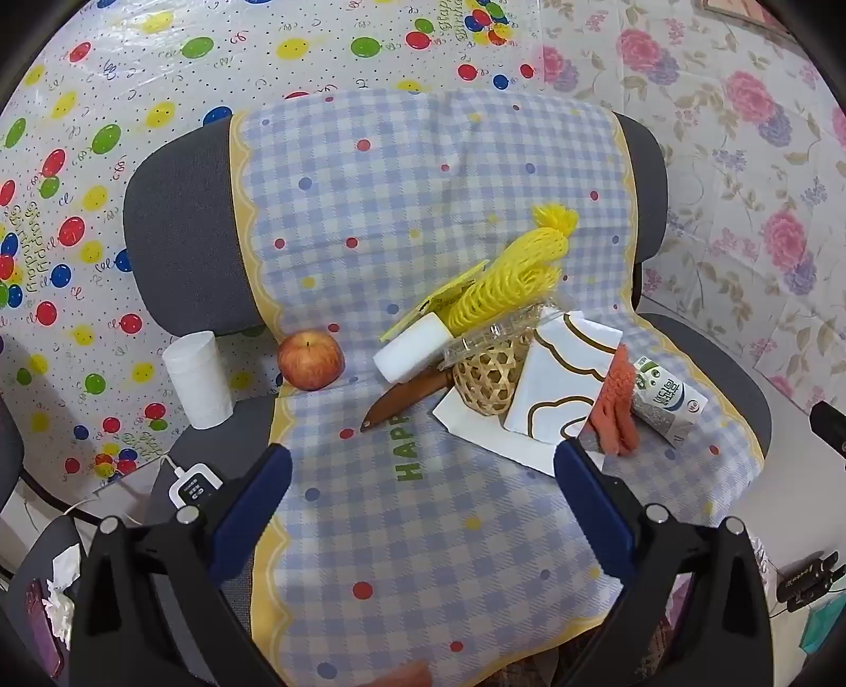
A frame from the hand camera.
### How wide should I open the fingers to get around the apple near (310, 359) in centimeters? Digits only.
7.9

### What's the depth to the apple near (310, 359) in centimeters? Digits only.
37.0

